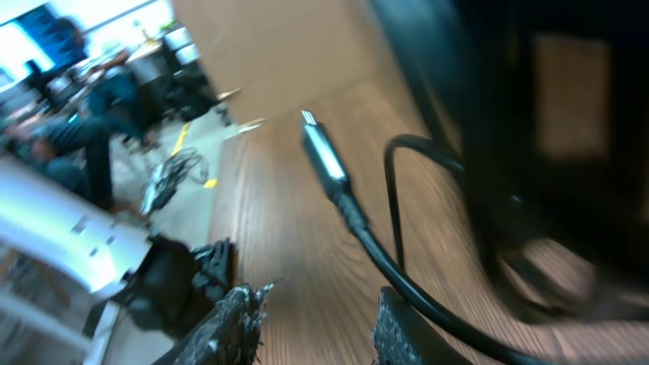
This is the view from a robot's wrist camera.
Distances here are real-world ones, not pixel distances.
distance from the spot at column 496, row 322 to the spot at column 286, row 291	26 cm
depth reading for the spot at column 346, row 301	42 cm
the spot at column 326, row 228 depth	52 cm
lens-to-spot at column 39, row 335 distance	157 cm
